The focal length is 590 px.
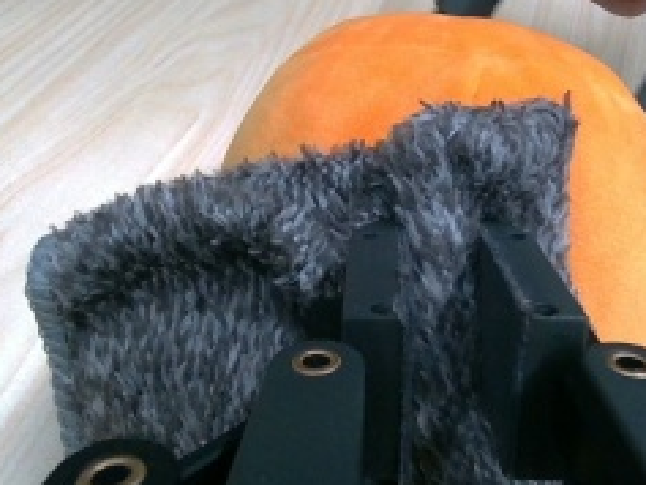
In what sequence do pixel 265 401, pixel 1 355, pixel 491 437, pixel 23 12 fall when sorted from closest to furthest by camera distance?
pixel 265 401 → pixel 491 437 → pixel 1 355 → pixel 23 12

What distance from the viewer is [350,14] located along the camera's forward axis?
12.19 inches

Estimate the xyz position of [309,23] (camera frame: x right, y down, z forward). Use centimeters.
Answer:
(-0.6, -11.1, 30.0)

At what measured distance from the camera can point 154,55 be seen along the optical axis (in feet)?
0.889

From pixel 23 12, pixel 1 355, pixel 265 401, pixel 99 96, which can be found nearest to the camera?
pixel 265 401

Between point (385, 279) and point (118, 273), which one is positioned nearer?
point (385, 279)

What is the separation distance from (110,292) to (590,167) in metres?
0.099

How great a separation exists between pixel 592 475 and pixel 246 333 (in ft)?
0.184

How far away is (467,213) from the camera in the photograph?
9.6 cm

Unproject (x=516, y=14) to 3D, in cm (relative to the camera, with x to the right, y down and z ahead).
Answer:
(11.2, -13.2, 33.0)

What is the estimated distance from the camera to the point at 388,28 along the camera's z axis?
0.509ft

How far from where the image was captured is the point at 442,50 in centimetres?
14.2

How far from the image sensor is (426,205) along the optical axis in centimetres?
9.5

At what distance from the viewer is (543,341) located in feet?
0.236

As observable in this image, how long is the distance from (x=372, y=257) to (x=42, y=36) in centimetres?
24.0

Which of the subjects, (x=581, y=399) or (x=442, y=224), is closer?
(x=581, y=399)

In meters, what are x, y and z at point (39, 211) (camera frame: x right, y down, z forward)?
(-0.098, -0.011, 0.218)

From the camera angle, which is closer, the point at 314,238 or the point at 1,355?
the point at 314,238

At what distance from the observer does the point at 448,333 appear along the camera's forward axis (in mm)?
91

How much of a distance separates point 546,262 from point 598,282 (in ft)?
0.109

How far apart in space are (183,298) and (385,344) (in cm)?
4.1

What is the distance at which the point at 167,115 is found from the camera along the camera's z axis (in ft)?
0.824
